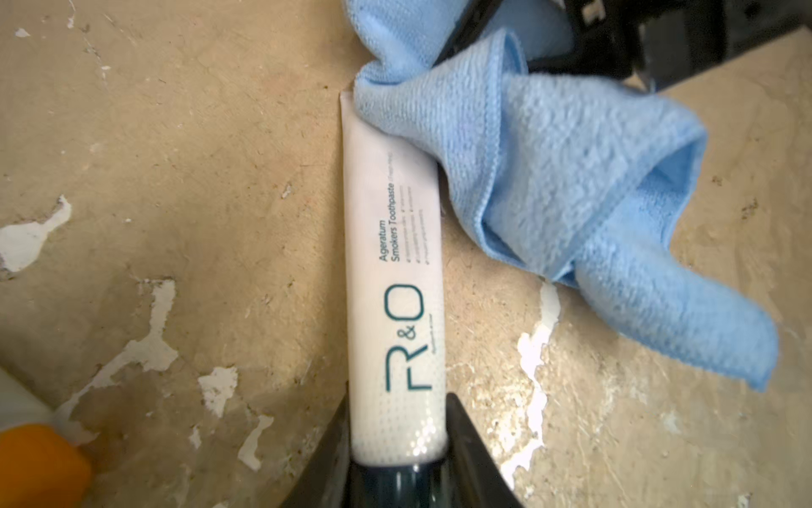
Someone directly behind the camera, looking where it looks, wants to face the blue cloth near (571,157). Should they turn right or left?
right

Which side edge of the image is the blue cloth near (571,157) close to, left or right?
right

